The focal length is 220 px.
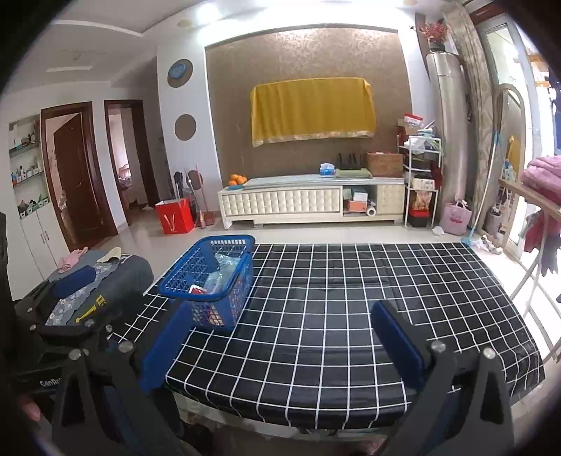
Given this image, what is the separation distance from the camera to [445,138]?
1.293 meters

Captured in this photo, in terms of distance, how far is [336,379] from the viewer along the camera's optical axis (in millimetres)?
309

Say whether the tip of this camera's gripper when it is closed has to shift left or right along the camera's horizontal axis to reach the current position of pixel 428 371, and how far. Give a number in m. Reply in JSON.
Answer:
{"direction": "right", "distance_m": 0.056}

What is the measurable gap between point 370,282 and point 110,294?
2.992 feet

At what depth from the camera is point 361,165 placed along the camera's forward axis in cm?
183.4

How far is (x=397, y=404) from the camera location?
0.768 ft

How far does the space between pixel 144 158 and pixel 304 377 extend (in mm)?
3710

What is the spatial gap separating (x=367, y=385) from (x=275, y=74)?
2.245 metres

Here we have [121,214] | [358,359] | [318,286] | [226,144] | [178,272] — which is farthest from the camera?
[121,214]

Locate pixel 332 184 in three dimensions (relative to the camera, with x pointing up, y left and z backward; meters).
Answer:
(0.448, -0.420, -1.700)

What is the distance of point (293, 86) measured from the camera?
1580 mm

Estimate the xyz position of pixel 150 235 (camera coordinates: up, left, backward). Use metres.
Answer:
(0.041, 1.498, -2.152)

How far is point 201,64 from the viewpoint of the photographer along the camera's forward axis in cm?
157.5

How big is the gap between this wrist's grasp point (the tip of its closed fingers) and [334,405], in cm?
28.2

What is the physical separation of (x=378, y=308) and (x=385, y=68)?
2.272 meters

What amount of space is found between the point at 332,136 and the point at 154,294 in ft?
5.972

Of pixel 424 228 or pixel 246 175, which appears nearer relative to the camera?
pixel 424 228

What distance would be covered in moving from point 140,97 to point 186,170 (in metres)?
1.965

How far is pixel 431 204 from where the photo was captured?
5.123 feet

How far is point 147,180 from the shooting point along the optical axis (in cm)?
299.4

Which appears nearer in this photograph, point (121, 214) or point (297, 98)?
point (297, 98)

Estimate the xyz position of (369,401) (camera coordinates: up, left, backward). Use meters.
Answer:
(-0.267, -0.144, -0.255)

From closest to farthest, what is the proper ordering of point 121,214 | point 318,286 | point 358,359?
1. point 358,359
2. point 318,286
3. point 121,214

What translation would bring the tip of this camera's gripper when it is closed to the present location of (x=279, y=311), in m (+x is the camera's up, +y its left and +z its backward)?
(-0.133, 0.004, -0.354)

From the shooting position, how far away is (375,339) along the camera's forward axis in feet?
1.221

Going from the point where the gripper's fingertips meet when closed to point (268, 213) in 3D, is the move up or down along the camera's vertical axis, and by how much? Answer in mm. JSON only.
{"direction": "up", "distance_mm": 265}

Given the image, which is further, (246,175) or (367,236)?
(246,175)
